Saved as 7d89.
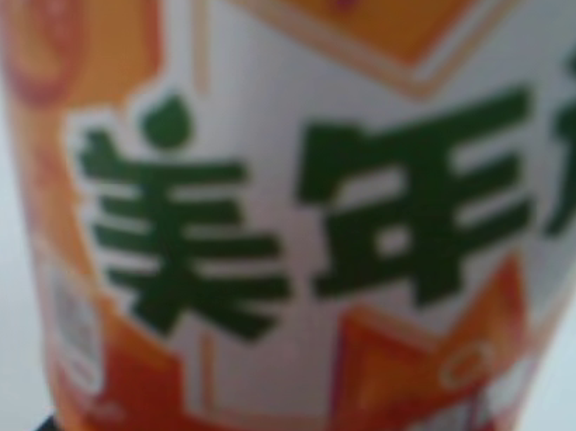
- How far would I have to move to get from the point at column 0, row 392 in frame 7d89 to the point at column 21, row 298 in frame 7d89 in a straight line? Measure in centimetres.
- Approx. 4.2 centimeters.
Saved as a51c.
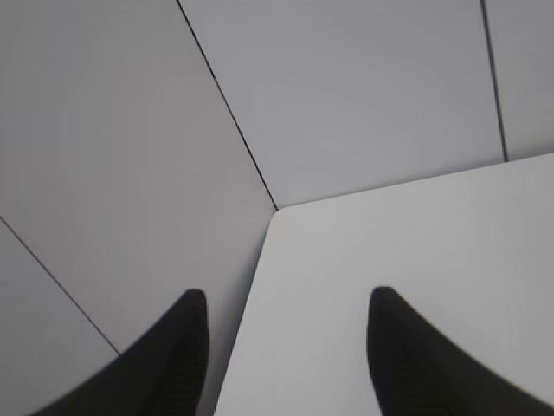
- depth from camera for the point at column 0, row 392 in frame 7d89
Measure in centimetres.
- Approx. 21.0 centimeters.
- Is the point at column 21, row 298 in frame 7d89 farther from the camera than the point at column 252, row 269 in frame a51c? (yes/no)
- No.
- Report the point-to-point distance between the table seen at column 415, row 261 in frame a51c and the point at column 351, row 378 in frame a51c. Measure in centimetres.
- Approx. 18.9 centimeters.
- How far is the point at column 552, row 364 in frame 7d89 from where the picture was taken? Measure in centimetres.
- Approx. 24.0 centimeters.
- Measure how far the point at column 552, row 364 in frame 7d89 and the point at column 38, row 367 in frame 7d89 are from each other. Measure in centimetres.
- Approx. 17.1 centimeters.
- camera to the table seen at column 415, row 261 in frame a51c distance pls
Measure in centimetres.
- Approx. 58.0 centimeters.
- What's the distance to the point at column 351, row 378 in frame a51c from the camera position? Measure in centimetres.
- Approx. 47.1 centimeters.
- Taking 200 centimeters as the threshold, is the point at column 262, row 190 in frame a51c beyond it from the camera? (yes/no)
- No.
